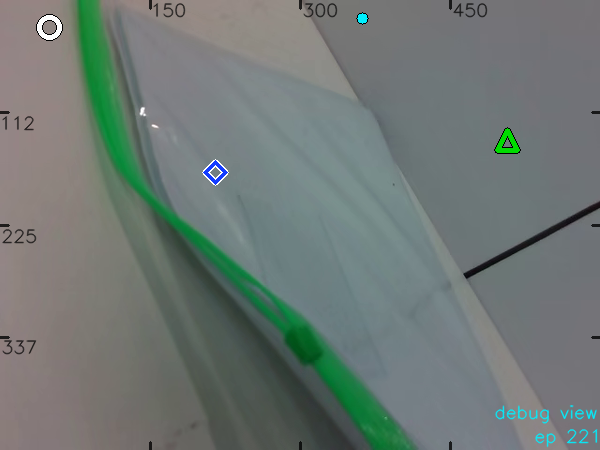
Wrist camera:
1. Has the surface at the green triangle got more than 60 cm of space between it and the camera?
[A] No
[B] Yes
A
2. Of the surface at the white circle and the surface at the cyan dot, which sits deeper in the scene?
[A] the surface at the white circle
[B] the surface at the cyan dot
B
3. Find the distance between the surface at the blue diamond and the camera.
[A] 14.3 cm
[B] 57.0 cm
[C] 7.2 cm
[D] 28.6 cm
D
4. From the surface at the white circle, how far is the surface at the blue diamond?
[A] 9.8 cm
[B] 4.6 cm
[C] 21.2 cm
A
